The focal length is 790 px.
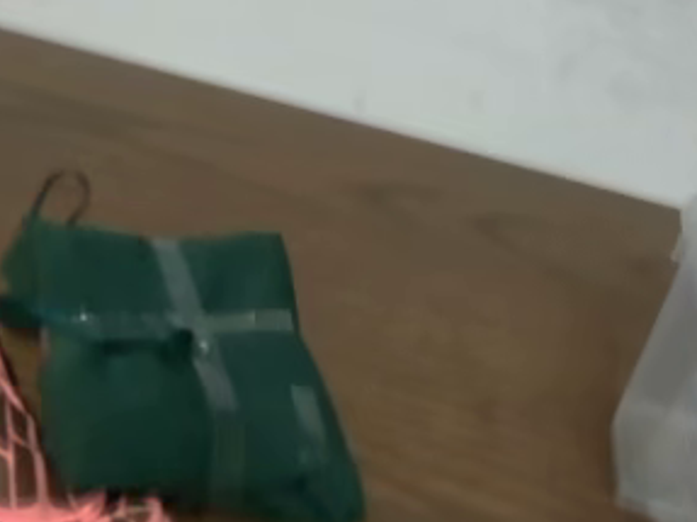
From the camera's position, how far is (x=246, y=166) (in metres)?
0.546

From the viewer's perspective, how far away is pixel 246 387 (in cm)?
33.2

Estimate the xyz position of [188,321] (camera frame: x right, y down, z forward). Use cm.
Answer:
(-7.1, 2.7, 35.5)

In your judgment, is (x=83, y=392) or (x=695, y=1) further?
(x=695, y=1)

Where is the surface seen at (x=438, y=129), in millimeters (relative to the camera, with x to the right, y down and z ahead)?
(70, -102, 616)

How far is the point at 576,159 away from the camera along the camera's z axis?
2.001 ft

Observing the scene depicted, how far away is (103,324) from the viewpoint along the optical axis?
33.4 centimetres

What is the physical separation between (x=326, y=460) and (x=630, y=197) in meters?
0.407

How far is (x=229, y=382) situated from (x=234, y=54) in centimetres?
34.9

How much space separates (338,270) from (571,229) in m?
0.196

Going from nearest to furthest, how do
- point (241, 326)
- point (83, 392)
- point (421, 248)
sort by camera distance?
1. point (83, 392)
2. point (241, 326)
3. point (421, 248)

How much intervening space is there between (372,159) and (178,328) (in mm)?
281

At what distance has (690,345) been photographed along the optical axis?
12.65 inches

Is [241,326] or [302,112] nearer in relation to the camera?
[241,326]

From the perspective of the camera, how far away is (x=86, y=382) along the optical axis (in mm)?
306

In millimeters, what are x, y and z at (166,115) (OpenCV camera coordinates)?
(-131, -105, 576)

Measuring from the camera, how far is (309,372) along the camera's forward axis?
35.7 cm

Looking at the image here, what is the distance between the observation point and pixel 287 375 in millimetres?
346

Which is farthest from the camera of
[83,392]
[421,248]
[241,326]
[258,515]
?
[421,248]

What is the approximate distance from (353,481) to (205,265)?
0.134 m

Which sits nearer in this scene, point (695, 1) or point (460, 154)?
point (695, 1)

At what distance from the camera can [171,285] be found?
37.4 cm

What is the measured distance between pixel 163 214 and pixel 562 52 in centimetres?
30.1
